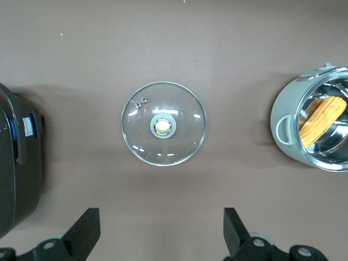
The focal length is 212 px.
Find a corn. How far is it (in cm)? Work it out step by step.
Pixel: (321, 121)
Edge pixels: (312, 113), (328, 128)
Apparent size = √((328 - 312)² + (128 - 113)²) = 22 px
Actual size ≈ 5.4 cm
Distance from the camera = focal length × actual size / apparent size = 212 × 5.4 / 22 = 52.0 cm
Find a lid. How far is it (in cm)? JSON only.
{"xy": [164, 124], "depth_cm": 56.0}
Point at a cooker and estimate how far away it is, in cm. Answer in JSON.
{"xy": [18, 163], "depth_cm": 47.5}
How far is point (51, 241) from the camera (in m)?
0.106
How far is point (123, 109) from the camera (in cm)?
58.5
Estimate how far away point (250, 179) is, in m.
0.628
